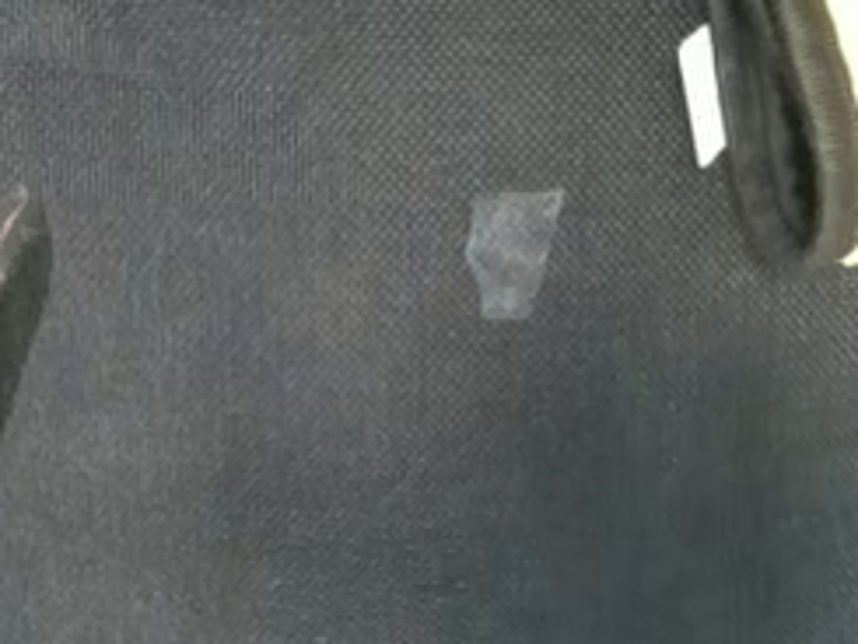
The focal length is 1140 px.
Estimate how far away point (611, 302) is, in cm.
22.8
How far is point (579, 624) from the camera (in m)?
0.240
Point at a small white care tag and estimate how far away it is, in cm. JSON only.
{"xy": [698, 54], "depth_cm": 22.2}
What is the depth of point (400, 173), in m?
0.218
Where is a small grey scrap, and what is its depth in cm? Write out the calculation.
Location: (509, 215)
Opposite edges: (499, 315), (519, 194)
Span in pixels = √((519 - 499)² + (315 - 194)²) = 123 px
Physical span ≈ 2.4 cm
Depth = focal length × physical span / span in pixels = 1140 × 2.4 / 123 = 22.2 cm
